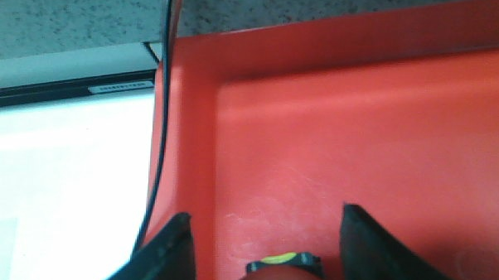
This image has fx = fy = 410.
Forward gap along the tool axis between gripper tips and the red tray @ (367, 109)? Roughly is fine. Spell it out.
eleven centimetres
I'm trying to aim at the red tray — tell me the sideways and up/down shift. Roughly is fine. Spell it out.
right: five centimetres / up: one centimetre
